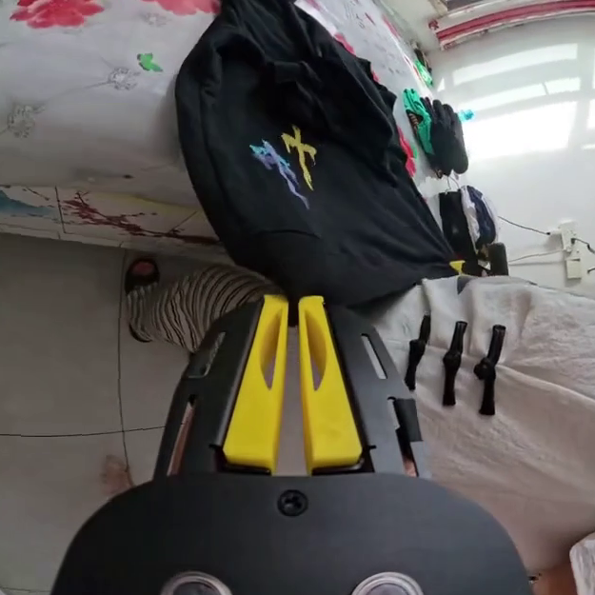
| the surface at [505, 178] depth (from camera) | 119.0 centimetres |
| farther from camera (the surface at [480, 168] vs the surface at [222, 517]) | The surface at [480, 168] |
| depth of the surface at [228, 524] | 4.2 centimetres |
